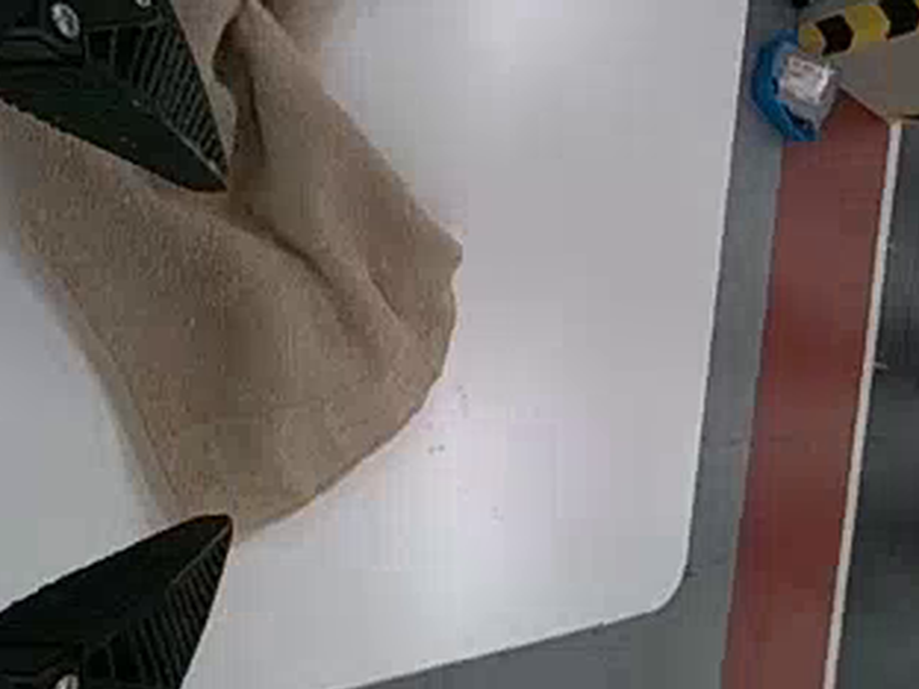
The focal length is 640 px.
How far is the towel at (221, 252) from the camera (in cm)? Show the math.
True size ≈ 15.3 cm
Opposite edges: (78, 334), (383, 161)
Apparent size = √((383 − 78)² + (334 − 161)²) = 351 px
Depth = focal length × true size ÷ apparent size = 640 × 15.3 ÷ 351 = 27.9 cm
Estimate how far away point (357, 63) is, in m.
0.330
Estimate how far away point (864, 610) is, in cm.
290.2
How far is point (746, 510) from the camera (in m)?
2.181
